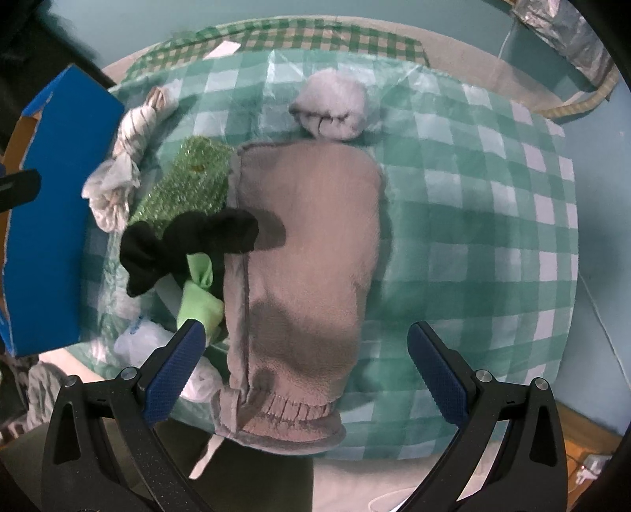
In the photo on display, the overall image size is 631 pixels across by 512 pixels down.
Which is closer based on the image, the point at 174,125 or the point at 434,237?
the point at 434,237

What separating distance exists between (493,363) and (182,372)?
0.921 ft

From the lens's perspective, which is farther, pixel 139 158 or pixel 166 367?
pixel 139 158

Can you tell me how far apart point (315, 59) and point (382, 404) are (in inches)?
14.90

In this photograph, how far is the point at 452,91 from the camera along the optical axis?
0.203 metres

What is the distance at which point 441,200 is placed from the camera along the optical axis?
0.200 meters

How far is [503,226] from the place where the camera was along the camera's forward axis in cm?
19.2

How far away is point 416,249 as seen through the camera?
20.0 cm

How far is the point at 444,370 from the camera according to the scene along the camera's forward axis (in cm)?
7.1

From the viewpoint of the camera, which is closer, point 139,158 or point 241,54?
point 139,158

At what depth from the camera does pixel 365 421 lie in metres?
0.193

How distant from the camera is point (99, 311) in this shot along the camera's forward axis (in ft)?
0.672

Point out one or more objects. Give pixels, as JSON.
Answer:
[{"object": "grey mitt", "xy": [304, 276]}]

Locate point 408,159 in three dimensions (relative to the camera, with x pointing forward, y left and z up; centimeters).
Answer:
(20.5, -9.7, 9.0)

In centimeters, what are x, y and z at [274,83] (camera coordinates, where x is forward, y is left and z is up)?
(22.1, 3.4, 19.0)

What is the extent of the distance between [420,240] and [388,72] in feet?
0.653

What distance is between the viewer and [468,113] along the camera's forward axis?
0.201m

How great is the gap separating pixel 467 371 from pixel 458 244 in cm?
16.5
